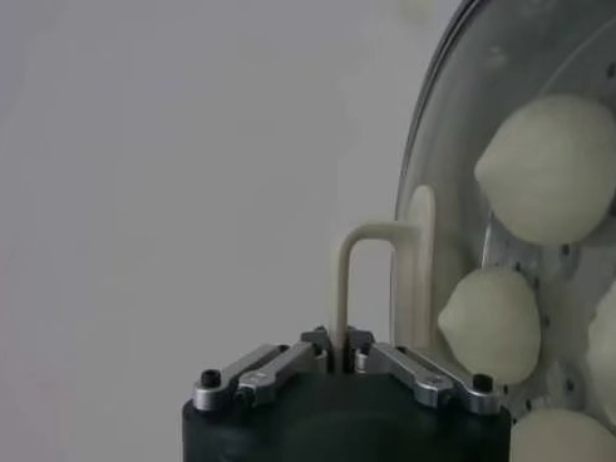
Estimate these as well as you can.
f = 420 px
How far does point (x=203, y=311) lie from the point of view of this shot?
a: 38.5 inches
b: 10.6 inches
c: 20.2 inches
Answer:
c
In this picture, how far from the camera is point (x=423, y=25)?
a: 43.3 inches
b: 10.5 inches
c: 21.3 inches
Answer:
c
i need the depth for point (x=117, y=296)
a: 13.9 inches
b: 19.8 inches
c: 28.2 inches
Answer:
b
does point (x=97, y=44) exceed 46 inches in distance from the camera
a: No
b: Yes
Answer:
a
Could you check if point (x=38, y=72) is closer to the camera than 30 inches?
a: Yes
b: No
Answer:
a
What's the range from the camera to point (x=208, y=263)?
a: 59.6 inches
b: 34.7 inches
c: 102.3 inches
d: 20.2 inches
Answer:
d
Straight-line distance, point (x=117, y=296) to point (x=423, y=25)?
a: 20.4 inches
b: 10.0 inches
c: 14.3 inches
d: 7.0 inches
Answer:
a
